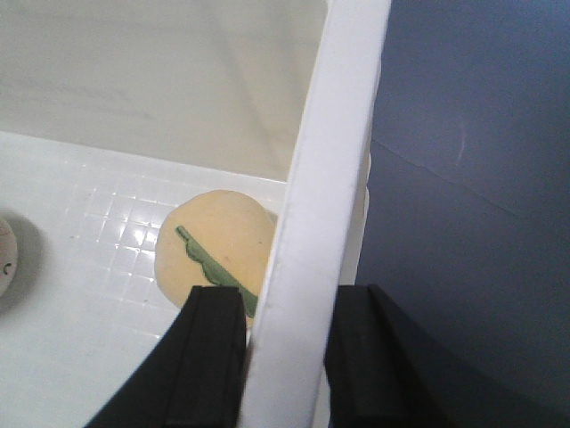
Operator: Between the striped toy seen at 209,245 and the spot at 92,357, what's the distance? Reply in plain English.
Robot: I'd say 13.2 centimeters.
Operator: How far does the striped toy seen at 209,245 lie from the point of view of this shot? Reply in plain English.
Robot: It's roughly 26.6 centimeters from the lens.
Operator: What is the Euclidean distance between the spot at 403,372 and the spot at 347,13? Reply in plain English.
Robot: approx 8.6 centimeters
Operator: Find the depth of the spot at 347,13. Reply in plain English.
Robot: It's 11.4 centimeters away.
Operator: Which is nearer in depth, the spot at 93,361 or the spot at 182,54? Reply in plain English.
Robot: That would be the spot at 182,54.
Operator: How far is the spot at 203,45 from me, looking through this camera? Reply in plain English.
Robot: It's 19.3 centimeters away.
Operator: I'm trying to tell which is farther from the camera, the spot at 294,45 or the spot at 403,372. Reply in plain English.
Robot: The spot at 294,45 is the more distant one.
